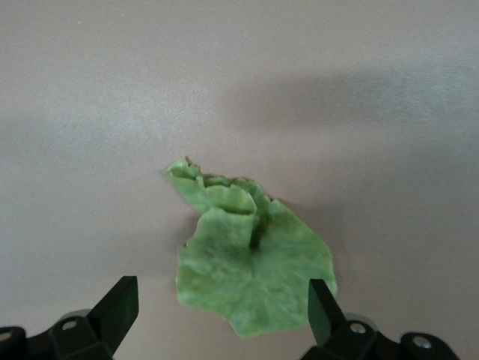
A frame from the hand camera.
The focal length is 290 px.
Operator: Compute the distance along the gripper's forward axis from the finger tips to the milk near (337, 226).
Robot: not in this picture
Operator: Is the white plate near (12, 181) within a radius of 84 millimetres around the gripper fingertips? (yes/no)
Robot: not in this picture
